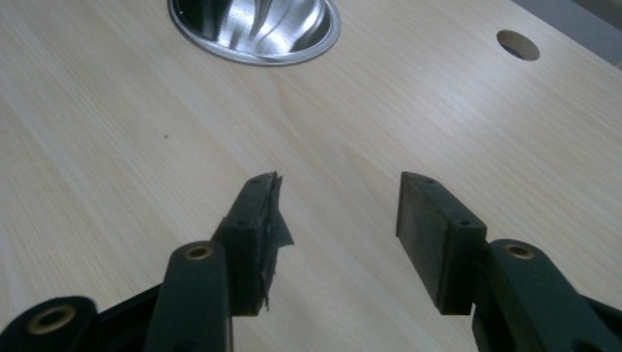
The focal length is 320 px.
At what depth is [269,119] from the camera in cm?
22.5

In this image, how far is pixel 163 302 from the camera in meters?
0.055

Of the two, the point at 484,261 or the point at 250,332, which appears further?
the point at 250,332

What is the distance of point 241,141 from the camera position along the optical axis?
0.211m

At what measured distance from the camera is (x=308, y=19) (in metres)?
0.284

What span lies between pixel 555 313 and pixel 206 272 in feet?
0.203

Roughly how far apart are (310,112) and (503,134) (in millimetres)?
167

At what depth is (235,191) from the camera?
0.629 feet

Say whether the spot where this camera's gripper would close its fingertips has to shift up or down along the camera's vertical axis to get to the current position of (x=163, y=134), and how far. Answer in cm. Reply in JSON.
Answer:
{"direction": "up", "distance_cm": 3.3}

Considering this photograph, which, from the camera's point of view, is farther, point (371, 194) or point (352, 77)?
point (352, 77)

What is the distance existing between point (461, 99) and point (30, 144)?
1.025 feet

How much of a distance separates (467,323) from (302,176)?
0.424 feet

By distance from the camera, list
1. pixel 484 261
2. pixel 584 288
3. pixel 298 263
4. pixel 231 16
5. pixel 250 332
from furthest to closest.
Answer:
pixel 231 16 → pixel 584 288 → pixel 298 263 → pixel 250 332 → pixel 484 261

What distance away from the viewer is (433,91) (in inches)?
10.84

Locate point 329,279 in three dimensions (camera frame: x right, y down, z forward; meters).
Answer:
(0.011, 0.058, 0.178)

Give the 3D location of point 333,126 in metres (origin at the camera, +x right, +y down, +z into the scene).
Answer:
(0.017, -0.036, 0.233)

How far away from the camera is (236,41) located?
252 millimetres

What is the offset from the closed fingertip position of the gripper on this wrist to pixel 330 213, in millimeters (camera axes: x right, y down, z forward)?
(4, 17, 86)

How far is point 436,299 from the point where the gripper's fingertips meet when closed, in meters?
0.047

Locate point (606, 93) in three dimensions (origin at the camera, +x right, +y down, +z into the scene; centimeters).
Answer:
(30.8, -8.6, 33.0)

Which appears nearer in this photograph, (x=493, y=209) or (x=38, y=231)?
(x=38, y=231)

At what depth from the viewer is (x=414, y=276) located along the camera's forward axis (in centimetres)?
18.9

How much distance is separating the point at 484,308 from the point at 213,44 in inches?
9.69

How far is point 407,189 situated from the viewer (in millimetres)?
96

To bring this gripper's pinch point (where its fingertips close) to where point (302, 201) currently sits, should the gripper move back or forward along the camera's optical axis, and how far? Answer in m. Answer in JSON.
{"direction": "forward", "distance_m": 0.086}

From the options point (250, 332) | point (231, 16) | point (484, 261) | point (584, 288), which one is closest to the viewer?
point (484, 261)

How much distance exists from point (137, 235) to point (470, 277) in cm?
16.1
